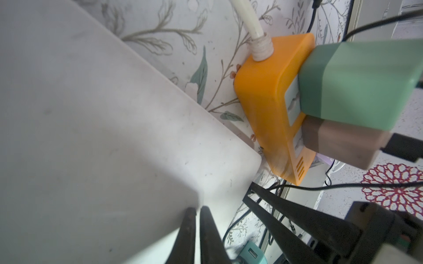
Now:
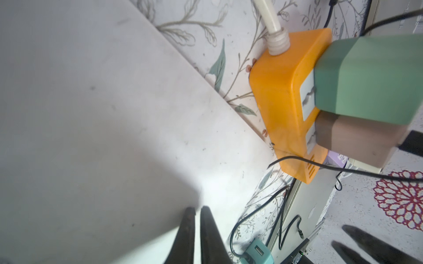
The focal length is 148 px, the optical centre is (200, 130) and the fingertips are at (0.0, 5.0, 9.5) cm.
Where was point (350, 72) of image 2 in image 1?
[334, 78]
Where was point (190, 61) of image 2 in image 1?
[166, 73]
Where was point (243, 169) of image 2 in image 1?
[231, 177]
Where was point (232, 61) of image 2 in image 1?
[215, 69]
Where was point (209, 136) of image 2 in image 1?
[193, 148]
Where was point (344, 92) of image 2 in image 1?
[328, 98]
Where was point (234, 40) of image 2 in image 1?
[215, 47]
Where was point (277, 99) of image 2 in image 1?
[262, 106]
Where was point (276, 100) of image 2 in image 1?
[262, 107]
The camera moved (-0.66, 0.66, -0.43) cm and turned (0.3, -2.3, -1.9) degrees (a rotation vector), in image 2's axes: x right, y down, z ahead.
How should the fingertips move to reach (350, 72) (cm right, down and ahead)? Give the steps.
Same point in image 1: (334, 78)
Lens distortion: small, but non-square pixels can throw off triangulation
Estimated depth ≈ 8.1 cm
Right of the camera ≈ 8.2 cm
Down from the camera ≈ -3.0 cm
From the fingertips = (right, down, depth) - fingertips = (8.2, -3.0, 8.1) - (0.0, 5.0, 9.5) = (8.2, -8.0, -1.4) cm
Between the fingers? no
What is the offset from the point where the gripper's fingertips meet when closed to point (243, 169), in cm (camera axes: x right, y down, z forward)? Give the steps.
Same point in image 1: (231, 177)
Lens distortion: small
With the camera's turn undone = (231, 177) rotated by (-0.3, 2.3, 1.9) degrees = (236, 179)
Parallax in y = 179 - 169 = 10 px
Pixels from centre = 179 - 130 = 49 px
Depth = (focal length × move down - pixels from centre × move ahead) / parallax = (148 × 0.66 - 49 × (-0.43)) / 10 = (97.68 - (-21.07)) / 10 = 118.75 / 10 = 11.9 cm
Right of the camera ≈ 3.5 cm
Down from the camera ≈ 2.9 cm
From the fingertips = (right, down, depth) - fingertips = (3.5, 2.9, 11.9) - (0.0, 5.0, 9.5) = (3.5, -2.1, 2.4) cm
Between the fingers? no
